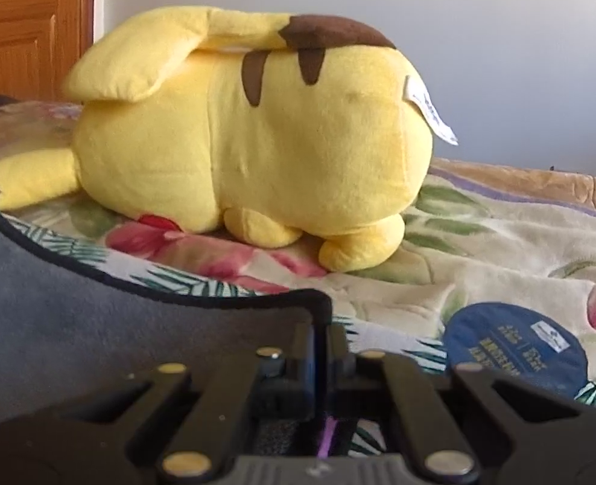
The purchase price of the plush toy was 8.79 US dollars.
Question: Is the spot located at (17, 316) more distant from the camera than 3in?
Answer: yes

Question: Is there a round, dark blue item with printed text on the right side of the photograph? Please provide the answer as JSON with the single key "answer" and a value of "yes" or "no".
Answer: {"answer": "yes"}

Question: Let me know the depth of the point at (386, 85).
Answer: 13.7in

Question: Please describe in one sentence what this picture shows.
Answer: A yellow plush toy with brown markings lies on floral fabric beside a grey cloth-like item with a black edge, with a black gripper in the foreground.

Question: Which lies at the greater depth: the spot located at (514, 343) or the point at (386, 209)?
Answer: the point at (386, 209)

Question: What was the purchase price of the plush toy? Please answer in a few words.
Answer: 8.79 US dollars

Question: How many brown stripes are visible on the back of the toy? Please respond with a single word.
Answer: Two

